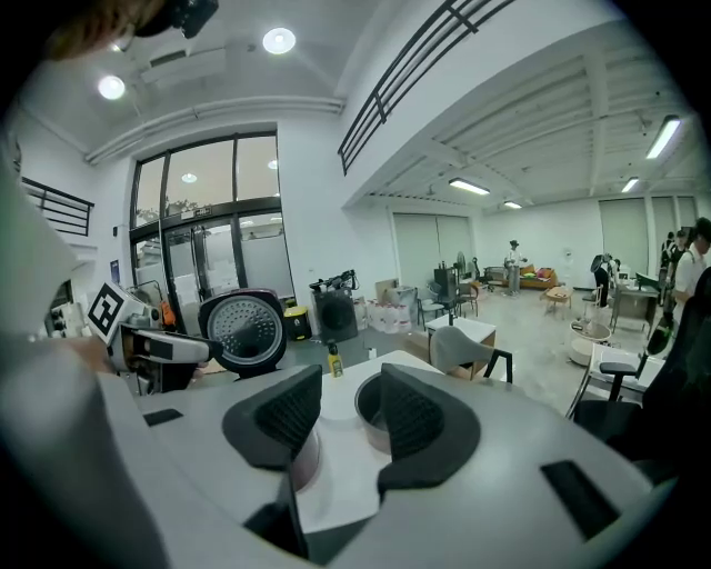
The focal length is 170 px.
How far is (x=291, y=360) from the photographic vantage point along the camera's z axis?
219.9 centimetres

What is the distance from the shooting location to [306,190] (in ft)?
9.828

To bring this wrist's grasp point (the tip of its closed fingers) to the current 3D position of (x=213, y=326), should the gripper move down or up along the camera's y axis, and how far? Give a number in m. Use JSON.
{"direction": "down", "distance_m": 0.084}

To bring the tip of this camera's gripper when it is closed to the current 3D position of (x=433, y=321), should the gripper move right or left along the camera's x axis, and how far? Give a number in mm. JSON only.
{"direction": "right", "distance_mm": 908}

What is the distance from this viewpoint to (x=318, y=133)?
9.597 feet

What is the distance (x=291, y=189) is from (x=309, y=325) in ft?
8.526

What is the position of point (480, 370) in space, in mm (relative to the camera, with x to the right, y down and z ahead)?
(1232, 863, 1269)

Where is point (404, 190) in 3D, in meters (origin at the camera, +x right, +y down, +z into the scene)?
(1.129, -1.929, 3.257)

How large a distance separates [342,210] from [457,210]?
12.333 feet

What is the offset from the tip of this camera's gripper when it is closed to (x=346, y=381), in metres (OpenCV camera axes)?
(-0.019, 0.381, 0.552)

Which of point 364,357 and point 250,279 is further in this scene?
point 250,279

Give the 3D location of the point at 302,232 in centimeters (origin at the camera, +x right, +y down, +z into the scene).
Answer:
(-93.4, -91.0, 305.5)

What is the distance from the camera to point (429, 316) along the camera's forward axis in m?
3.458

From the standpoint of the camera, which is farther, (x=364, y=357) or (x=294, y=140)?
(x=294, y=140)

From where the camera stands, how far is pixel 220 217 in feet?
8.662

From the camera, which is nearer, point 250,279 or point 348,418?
point 348,418

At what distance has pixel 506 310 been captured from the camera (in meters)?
2.876

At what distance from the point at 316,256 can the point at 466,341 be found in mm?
2794

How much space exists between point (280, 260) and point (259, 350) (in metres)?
2.943

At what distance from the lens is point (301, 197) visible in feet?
9.795

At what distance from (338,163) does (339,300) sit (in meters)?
2.849

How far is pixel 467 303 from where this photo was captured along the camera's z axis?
3.702 metres

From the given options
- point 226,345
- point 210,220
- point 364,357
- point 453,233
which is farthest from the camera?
point 453,233

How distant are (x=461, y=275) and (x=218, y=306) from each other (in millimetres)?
5326

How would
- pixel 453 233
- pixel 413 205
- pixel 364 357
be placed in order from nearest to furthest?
pixel 364 357
pixel 413 205
pixel 453 233

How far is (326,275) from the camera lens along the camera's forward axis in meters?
3.234

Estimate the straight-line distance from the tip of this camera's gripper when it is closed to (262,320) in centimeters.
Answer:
47.3
